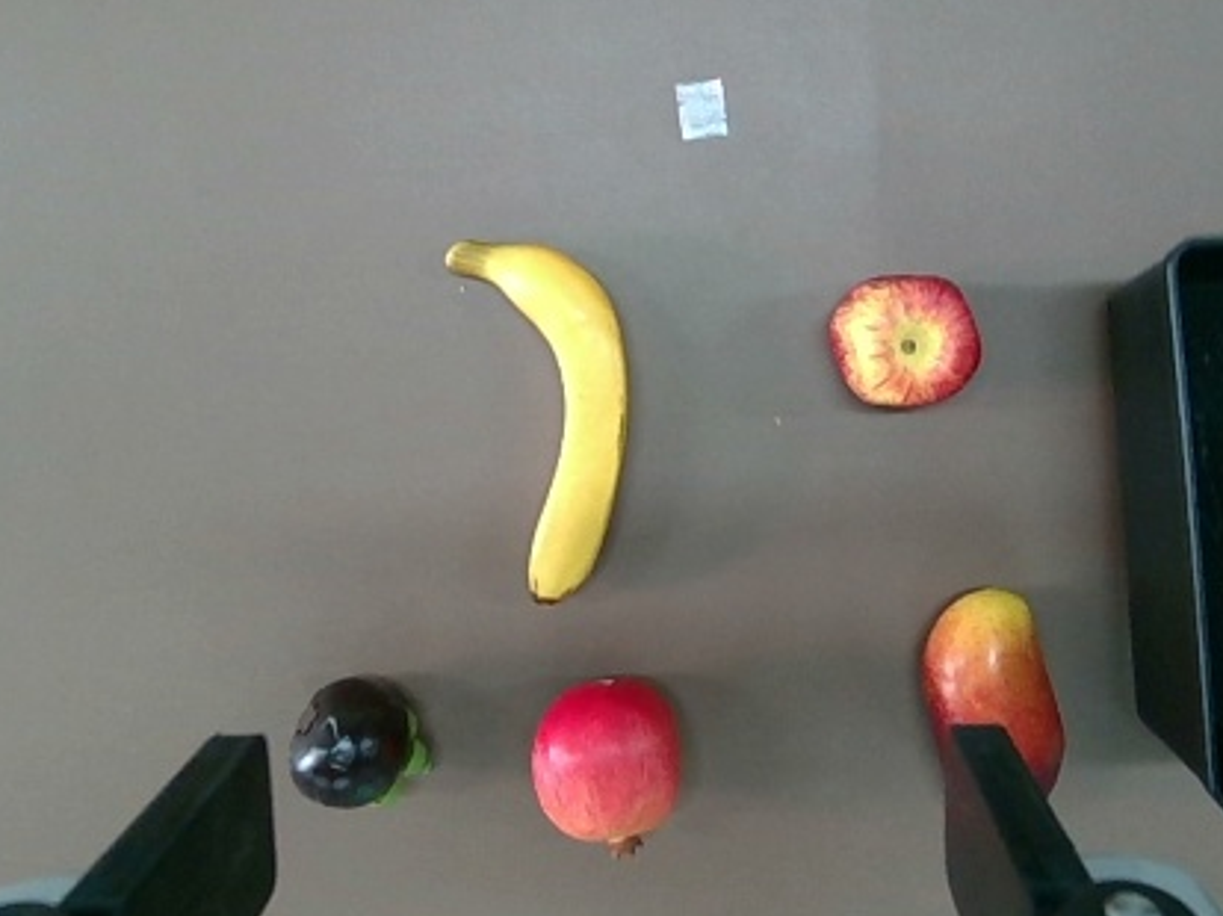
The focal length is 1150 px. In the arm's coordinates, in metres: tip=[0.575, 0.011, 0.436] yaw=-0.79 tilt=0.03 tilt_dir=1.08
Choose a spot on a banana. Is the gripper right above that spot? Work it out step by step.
Banana: at (577, 418)
Where the gripper would land: (677, 389)
Error right in the picture ≈ -0.051 m
Error up in the picture ≈ -0.010 m
Picture right, in the arm's axes = (cos(yaw), sin(yaw)) = (cos(-0.79), sin(-0.79)) = (0.704, -0.710)
Picture up, in the arm's axes = (-sin(yaw), cos(yaw)) = (0.710, 0.704)
Move = error right × picture right + error up × picture up = -0.051 × (0.704, -0.710) + (-0.010) × (0.710, 0.704) = (-0.043, 0.029) m
Target = tip + move = (0.575, 0.011) + (-0.043, 0.029) = (0.532, 0.040) m
Distance to move = √((-0.043)² + 0.029²) = 0.052 m
Lined up (within 0.02 m)? 0.052 ≥ 0.02, so no
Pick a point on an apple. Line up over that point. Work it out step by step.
Apple: at (905, 344)
Where the gripper would land: (677, 389)
Error right in the picture ≈ 0.111 m
Error up in the picture ≈ 0.027 m
Picture right, in the arm's axes = (cos(yaw), sin(yaw)) = (cos(-0.79), sin(-0.79)) = (0.704, -0.710)
Picture up, in the arm's axes = (-sin(yaw), cos(yaw)) = (0.710, 0.704)
Move = error right × picture right + error up × picture up = 0.111 × (0.704, -0.710) + 0.027 × (0.710, 0.704) = (0.097, -0.060) m
Target = tip + move = (0.575, 0.011) + (0.097, -0.060) = (0.672, -0.049) m
Distance to move = √(0.097² + (-0.060)²) = 0.114 m
Lined up before moving (within 0.02 m)? 0.114 ≥ 0.02, so no
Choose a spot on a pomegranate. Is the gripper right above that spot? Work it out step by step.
Pomegranate: at (610, 760)
Where the gripper would land: (677, 389)
Error right in the picture ≈ -0.035 m
Error up in the picture ≈ -0.174 m
Picture right, in the arm's axes = (cos(yaw), sin(yaw)) = (cos(-0.79), sin(-0.79)) = (0.704, -0.710)
Picture up, in the arm's axes = (-sin(yaw), cos(yaw)) = (0.710, 0.704)
Move = error right × picture right + error up × picture up = -0.035 × (0.704, -0.710) + (-0.174) × (0.710, 0.704) = (-0.148, -0.098) m
Target = tip + move = (0.575, 0.011) + (-0.148, -0.098) = (0.427, -0.087) m
Distance to move = √((-0.148)² + (-0.098)²) = 0.178 m
Lined up (within 0.02 m)? 0.178 ≥ 0.02, so no
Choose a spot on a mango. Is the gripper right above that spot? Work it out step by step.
Mango: at (997, 684)
Where the gripper would land: (677, 389)
Error right in the picture ≈ 0.156 m
Error up in the picture ≈ -0.141 m
Picture right, in the arm's axes = (cos(yaw), sin(yaw)) = (cos(-0.79), sin(-0.79)) = (0.704, -0.710)
Picture up, in the arm's axes = (-sin(yaw), cos(yaw)) = (0.710, 0.704)
Move = error right × picture right + error up × picture up = 0.156 × (0.704, -0.710) + (-0.141) × (0.710, 0.704) = (0.010, -0.210) m
Target = tip + move = (0.575, 0.011) + (0.010, -0.210) = (0.585, -0.199) m
Distance to move = √(0.010² + (-0.210)²) = 0.210 m
Lined up (within 0.02 m)? 0.210 ≥ 0.02, so no
